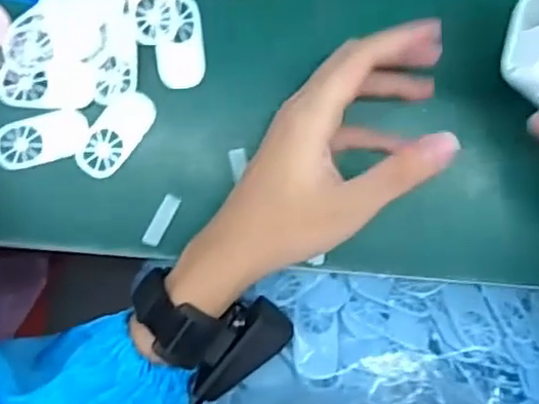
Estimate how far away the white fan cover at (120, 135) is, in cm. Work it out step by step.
Edge pixels: (145, 95), (85, 174)
True size ≈ 6.2 cm
Size in pixels = √((145 − 85)² + (174 − 95)²) = 99 px
Focal length ≈ 660 px
Distance from the camera = focal length × true size / size in pixels = 660 × 6.2 / 99 = 41.3 cm
